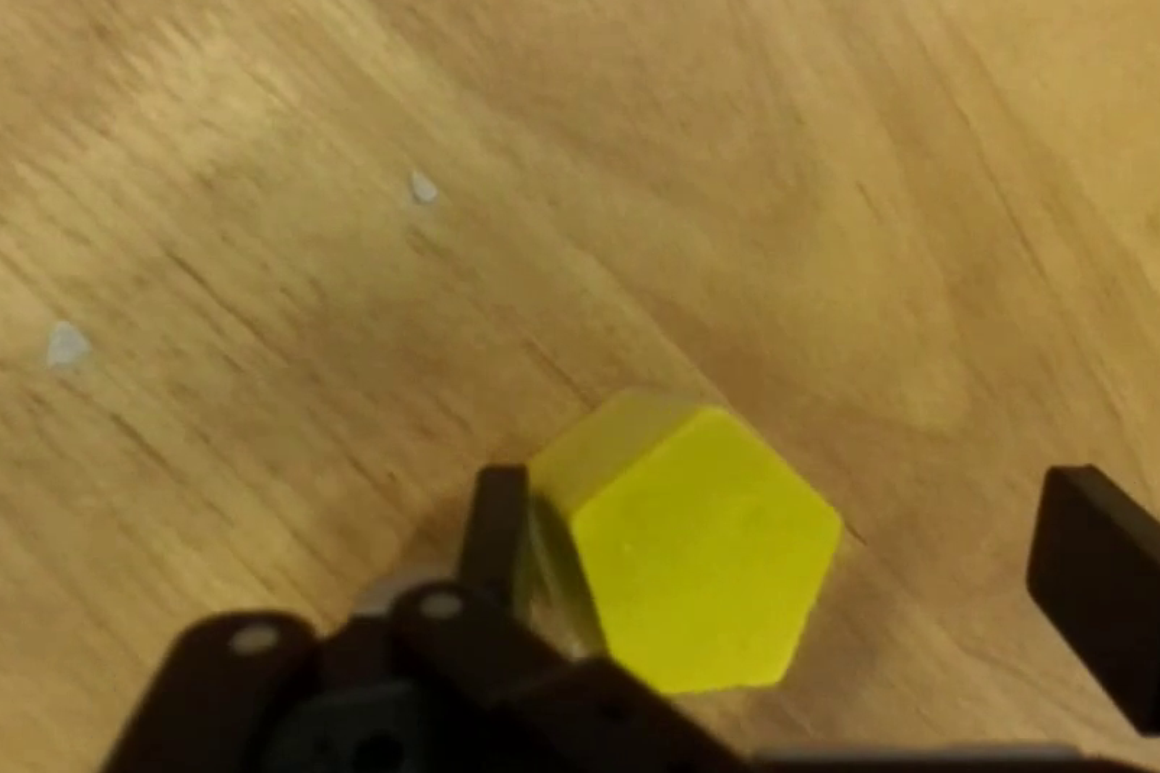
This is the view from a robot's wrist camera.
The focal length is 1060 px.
Q1. How wide is the yellow block, for grasping purposes? A rough figure will do.
A1. 5 centimeters

Q2. Say the depth of the yellow block. A rough figure will do.
A2. 15 centimeters

